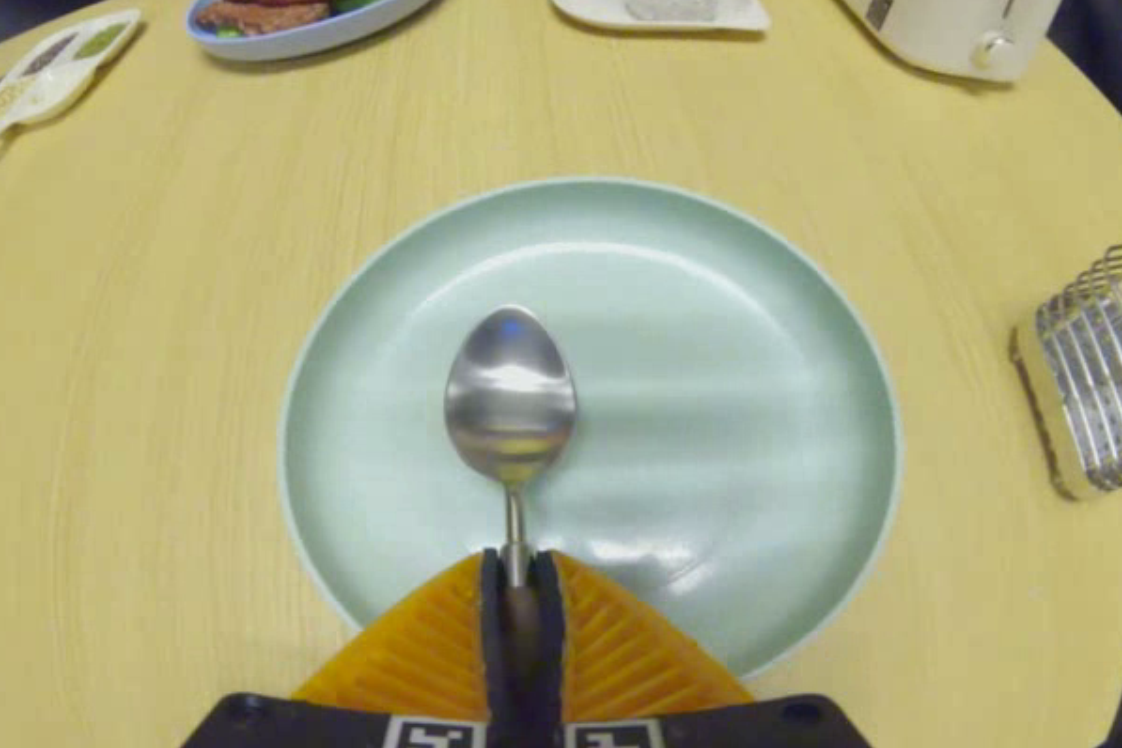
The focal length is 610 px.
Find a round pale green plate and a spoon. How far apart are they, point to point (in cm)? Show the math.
Round pale green plate: pixel (720, 485), depth ≈ 18.8 cm
Spoon: pixel (512, 386), depth ≈ 18.3 cm
Gap across the image ≈ 8.1 cm
Depth gap = 18.8 − 18.3 = 0.5 cm
Distance = √(gap across the image² + depth gap²) = √(8.1² + 0.5²) = 8.1 cm
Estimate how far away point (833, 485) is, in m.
0.182
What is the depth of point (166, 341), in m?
0.237
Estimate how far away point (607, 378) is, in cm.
21.5
